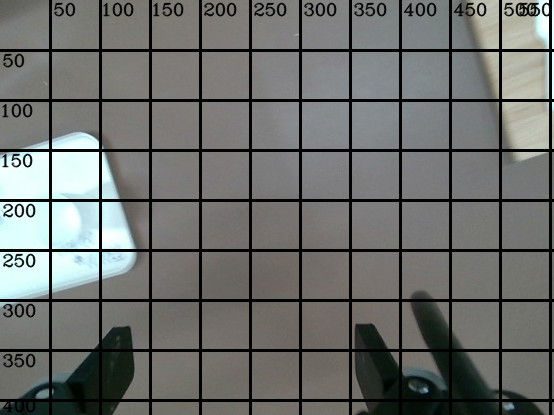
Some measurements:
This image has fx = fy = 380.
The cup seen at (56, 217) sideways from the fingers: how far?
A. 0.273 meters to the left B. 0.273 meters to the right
A
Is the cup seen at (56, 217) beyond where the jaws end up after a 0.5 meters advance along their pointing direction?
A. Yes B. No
B
